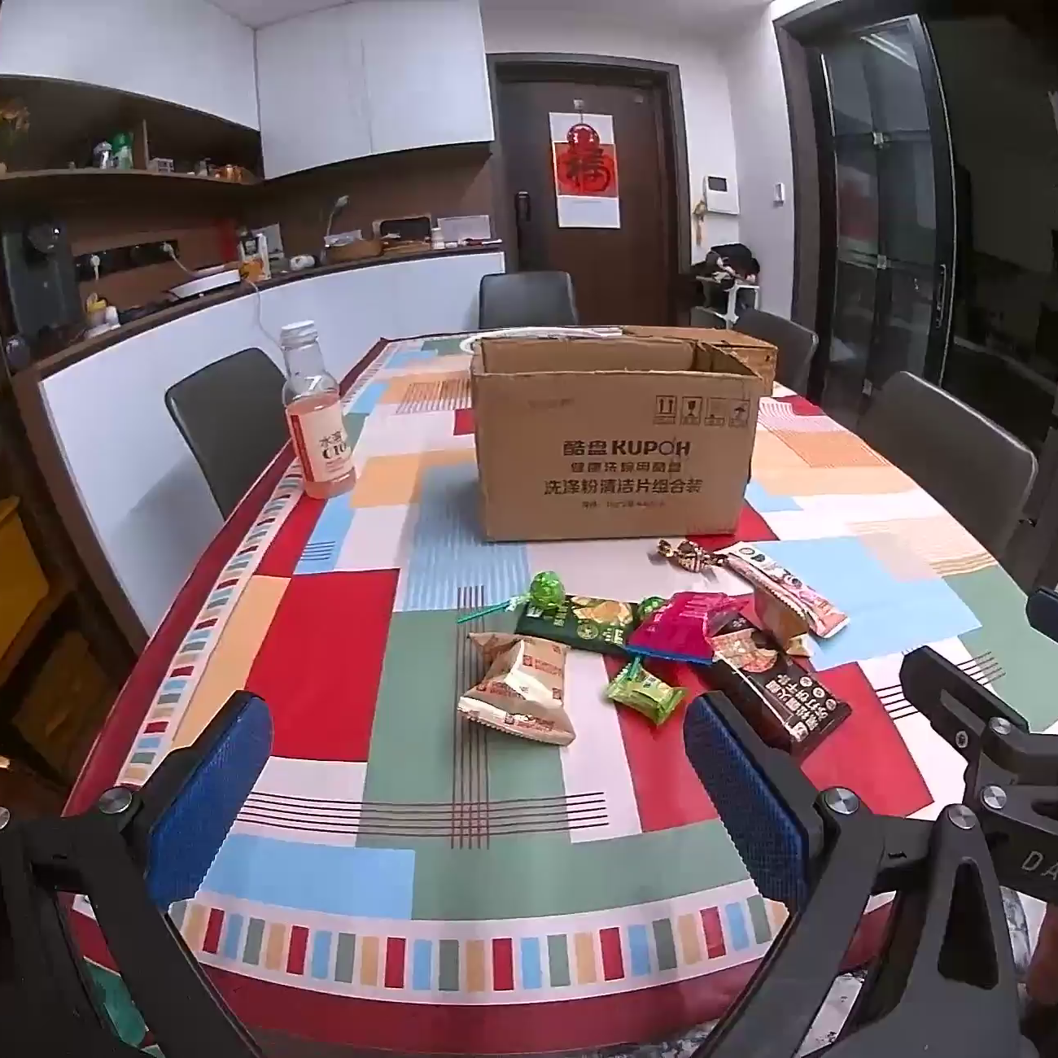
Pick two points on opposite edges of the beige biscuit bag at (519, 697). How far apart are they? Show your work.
Real size ~ 5.6 cm
Edges: (513, 733), (530, 637)
Size in the image = sqrt((530 - 513)**2 + (733 - 637)**2) = 97 px
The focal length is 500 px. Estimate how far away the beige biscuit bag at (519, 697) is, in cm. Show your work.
Distance = focal length * real size / size in the image = 500 * 5.6 / 97 = 28.9 cm
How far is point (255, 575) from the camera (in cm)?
42.8
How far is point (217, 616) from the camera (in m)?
0.380
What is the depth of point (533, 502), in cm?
40.8
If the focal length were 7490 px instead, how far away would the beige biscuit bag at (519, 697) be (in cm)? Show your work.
Distance = focal length * real size / size in the image = 7490 * 5.6 / 97 = 432.4 cm
